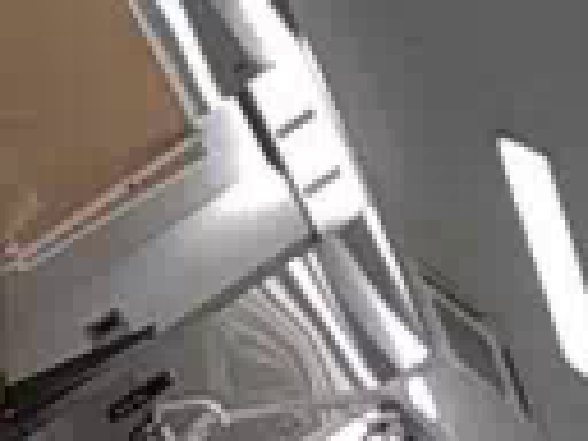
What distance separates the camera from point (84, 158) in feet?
12.244

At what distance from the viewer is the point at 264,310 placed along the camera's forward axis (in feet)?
17.048

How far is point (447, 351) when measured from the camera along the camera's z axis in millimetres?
6337

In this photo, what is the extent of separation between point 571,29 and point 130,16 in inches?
56.60

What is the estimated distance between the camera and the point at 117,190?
3834 mm

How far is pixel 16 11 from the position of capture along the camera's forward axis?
3.425m

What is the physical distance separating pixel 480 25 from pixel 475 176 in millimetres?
919

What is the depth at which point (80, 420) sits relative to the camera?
15.236 ft

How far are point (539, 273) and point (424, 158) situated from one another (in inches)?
29.16

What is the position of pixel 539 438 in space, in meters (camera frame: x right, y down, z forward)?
(1.307, 1.208, 5.775)

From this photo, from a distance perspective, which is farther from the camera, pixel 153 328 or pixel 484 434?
pixel 484 434

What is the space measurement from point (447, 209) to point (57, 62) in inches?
85.78

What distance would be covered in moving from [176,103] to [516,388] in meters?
2.726

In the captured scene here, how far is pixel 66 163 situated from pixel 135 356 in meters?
1.345

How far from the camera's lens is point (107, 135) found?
374.9 centimetres

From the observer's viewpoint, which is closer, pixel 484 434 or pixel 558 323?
pixel 558 323

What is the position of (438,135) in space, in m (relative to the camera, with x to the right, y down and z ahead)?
(0.595, -0.357, 4.643)

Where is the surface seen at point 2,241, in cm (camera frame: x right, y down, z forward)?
(-57.3, 3.7, 191.3)

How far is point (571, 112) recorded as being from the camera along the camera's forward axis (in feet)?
11.737

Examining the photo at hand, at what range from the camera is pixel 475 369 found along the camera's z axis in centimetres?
605.4
